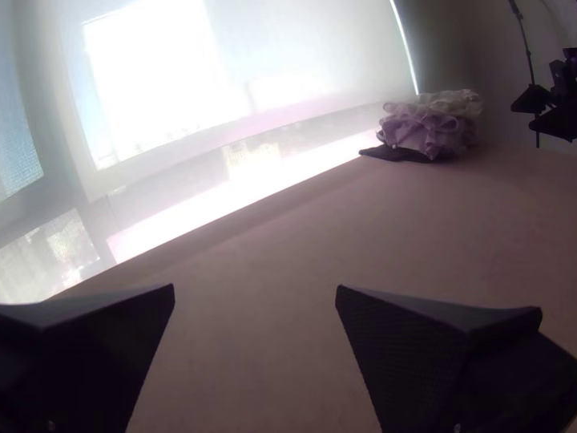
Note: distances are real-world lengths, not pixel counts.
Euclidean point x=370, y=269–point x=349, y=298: 8 inches
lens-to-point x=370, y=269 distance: 12 inches
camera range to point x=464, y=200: 15 inches
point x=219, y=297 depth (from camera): 12 inches
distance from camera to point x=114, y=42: 18 inches
